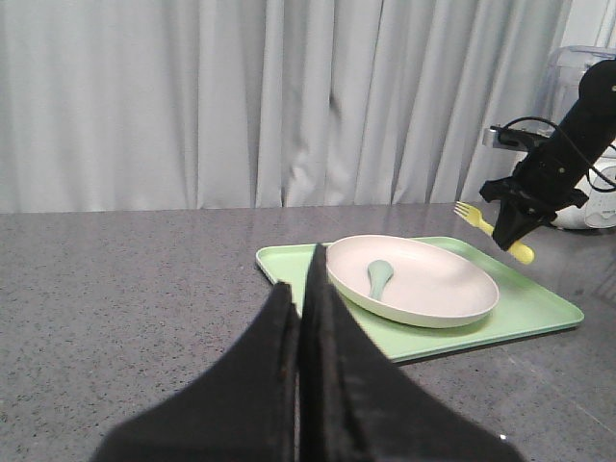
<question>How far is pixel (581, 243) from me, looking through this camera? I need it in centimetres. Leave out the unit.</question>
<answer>91.8</answer>
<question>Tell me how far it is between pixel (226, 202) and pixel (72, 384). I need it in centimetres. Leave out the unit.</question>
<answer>47.9</answer>
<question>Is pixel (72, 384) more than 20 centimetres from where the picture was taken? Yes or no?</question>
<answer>Yes</answer>
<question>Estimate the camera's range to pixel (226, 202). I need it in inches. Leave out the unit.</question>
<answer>33.2</answer>
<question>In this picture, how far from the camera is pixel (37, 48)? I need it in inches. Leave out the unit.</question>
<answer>25.6</answer>
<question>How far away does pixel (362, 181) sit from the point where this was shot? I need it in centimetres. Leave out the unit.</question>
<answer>96.4</answer>
